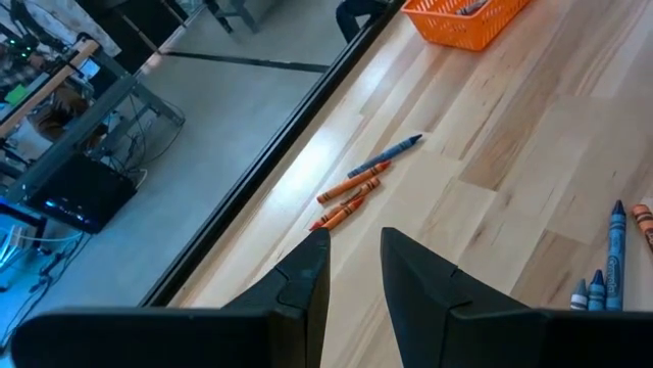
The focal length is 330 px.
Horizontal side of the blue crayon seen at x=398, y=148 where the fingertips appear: left
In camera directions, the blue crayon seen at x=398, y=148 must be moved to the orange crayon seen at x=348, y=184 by 5.4 cm left, 3.9 cm down and 0.6 cm forward.
